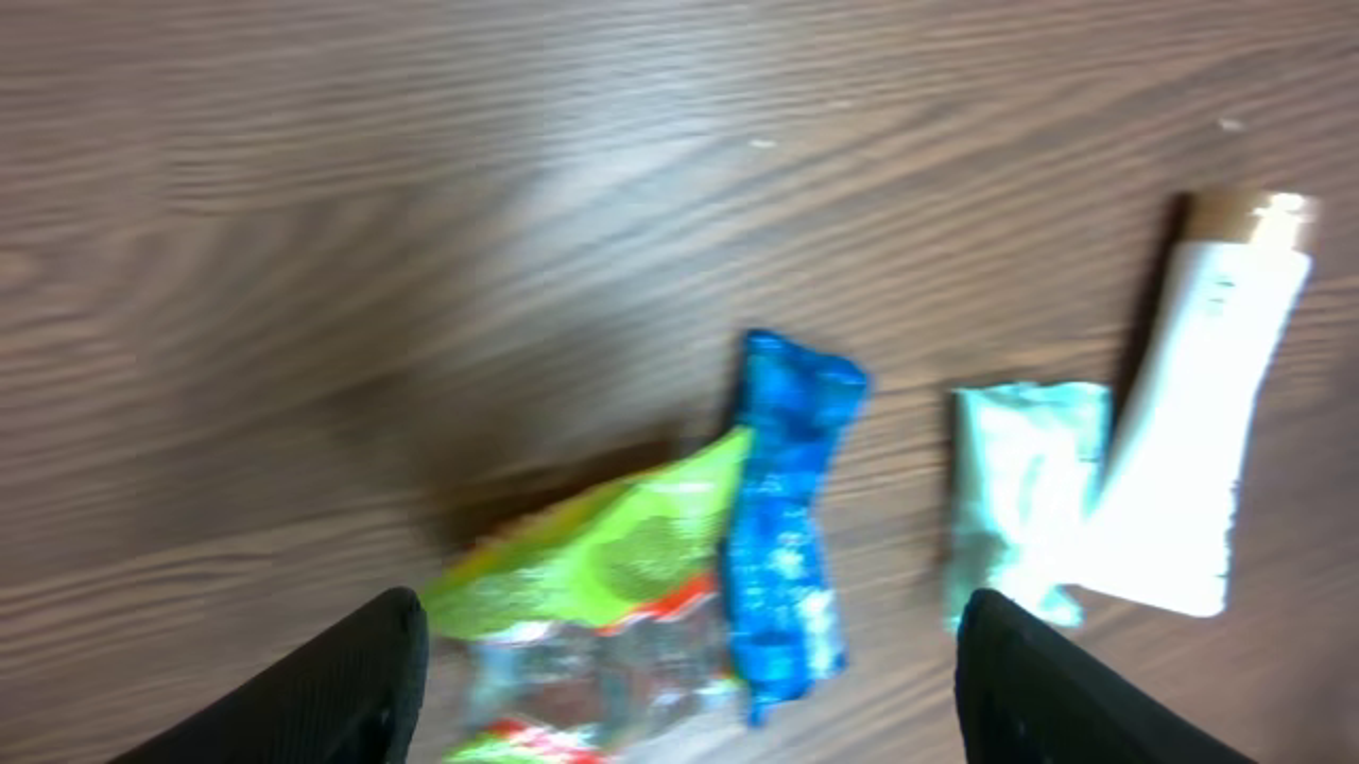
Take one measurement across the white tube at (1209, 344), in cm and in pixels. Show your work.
True size ≈ 20.8 cm
Endpoints: (1146, 601), (1248, 191)
Apparent size = √((1248 - 1146)² + (601 - 191)²) = 422 px
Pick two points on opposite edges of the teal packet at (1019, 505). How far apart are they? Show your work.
True size ≈ 6.2 cm
Endpoints: (954, 502), (1089, 510)
Apparent size = √((1089 - 954)² + (510 - 502)²) = 135 px
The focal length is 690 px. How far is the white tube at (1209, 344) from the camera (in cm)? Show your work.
Distance = focal length · true size / apparent size = 690 · 20.8 / 422 = 34.0 cm
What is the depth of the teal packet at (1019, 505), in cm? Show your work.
Distance = focal length · true size / apparent size = 690 · 6.2 / 135 = 31.7 cm
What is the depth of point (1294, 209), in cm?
30.8
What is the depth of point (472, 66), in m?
0.264
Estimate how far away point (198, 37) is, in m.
0.244
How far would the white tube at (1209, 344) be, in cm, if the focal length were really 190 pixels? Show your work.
Distance = focal length · true size / apparent size = 190 · 20.8 / 422 = 9.4 cm
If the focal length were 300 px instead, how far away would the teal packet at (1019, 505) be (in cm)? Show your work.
Distance = focal length · true size / apparent size = 300 · 6.2 / 135 = 13.8 cm
